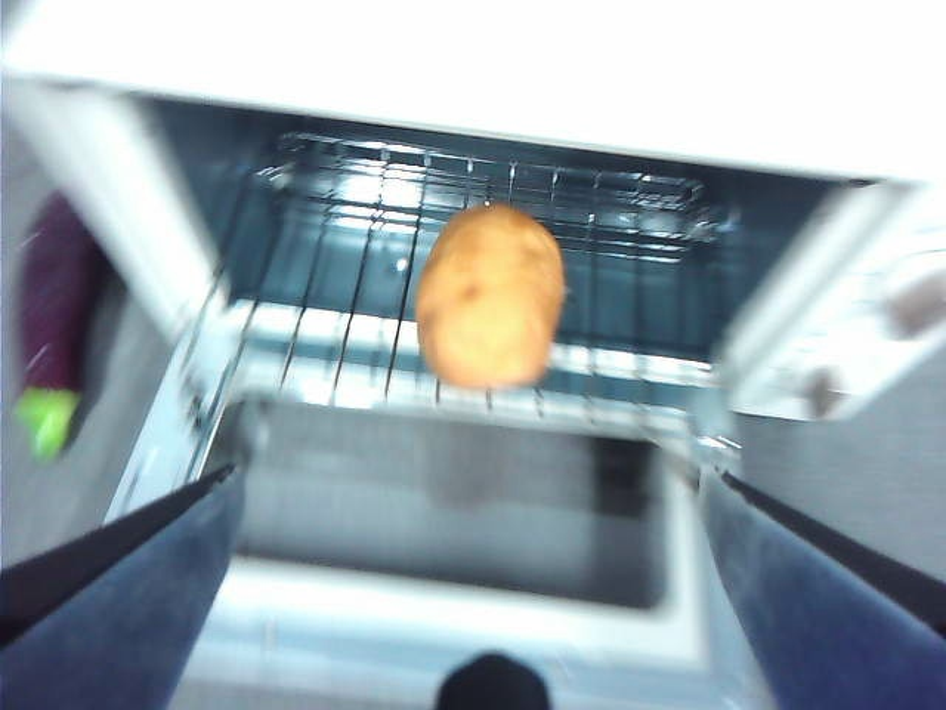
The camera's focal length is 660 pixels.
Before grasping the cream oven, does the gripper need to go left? yes
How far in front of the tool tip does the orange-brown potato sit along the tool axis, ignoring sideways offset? about 13.4 cm
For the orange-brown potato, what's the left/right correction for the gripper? 0.2 cm right
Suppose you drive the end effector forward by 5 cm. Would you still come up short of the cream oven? yes
